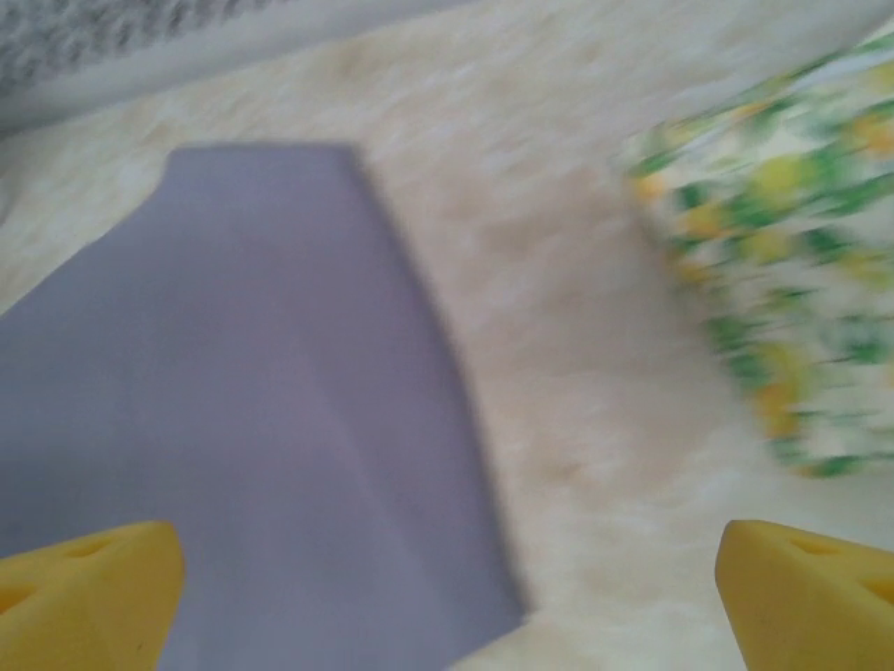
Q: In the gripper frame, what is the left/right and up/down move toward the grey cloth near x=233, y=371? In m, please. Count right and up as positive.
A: [-0.131, -0.091]
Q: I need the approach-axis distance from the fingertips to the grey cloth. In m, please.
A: 0.228
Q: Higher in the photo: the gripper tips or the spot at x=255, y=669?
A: the gripper tips
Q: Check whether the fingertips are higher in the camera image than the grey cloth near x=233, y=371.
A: no
